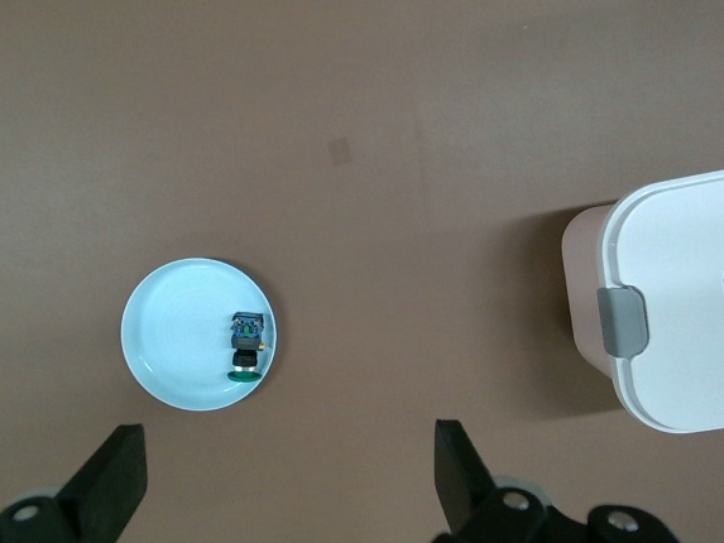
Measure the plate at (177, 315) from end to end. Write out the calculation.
Actual span ≈ 18.5 cm
Opposite edges: (121, 334), (276, 334)
Span in the image = 276 − 121 = 155 px
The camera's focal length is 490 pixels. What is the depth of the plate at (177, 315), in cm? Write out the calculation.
Depth = focal length × actual span ÷ span in the image = 490 × 18.5 ÷ 155 = 58.5 cm
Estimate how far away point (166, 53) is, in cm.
58.0
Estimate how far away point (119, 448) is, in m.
0.131
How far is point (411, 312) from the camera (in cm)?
59.7
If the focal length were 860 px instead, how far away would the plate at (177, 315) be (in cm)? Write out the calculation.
Depth = focal length × actual span ÷ span in the image = 860 × 18.5 ÷ 155 = 102.6 cm
